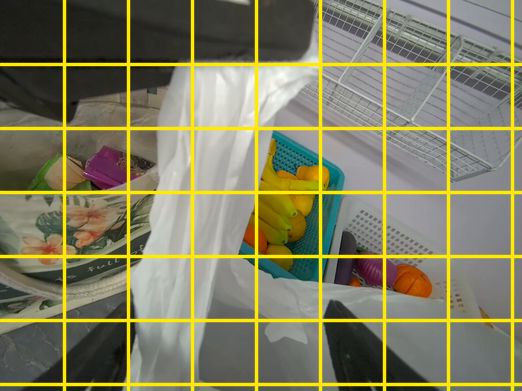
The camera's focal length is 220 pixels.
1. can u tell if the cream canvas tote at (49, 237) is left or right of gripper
left
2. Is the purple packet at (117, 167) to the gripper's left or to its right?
left
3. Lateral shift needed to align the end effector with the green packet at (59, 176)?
left: 207 mm
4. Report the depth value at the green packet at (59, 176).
269 mm
